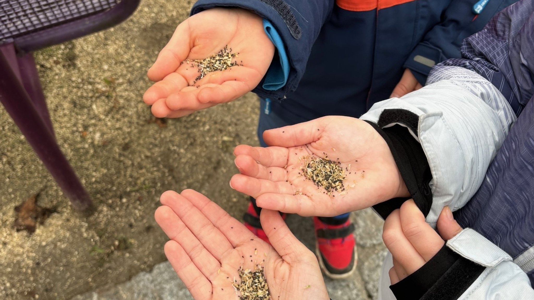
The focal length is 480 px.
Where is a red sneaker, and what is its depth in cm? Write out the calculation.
Location: (336, 249)
Opposite edges: (318, 218), (343, 277)
Apparent size = √((343 − 318)² + (277 − 218)²) = 64 px
True size ≈ 10.0 cm
Depth = focal length × true size / apparent size = 480 × 10.0 / 64 = 75.0 cm
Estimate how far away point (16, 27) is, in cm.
55.8
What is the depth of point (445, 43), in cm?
53.4
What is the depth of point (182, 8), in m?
0.947
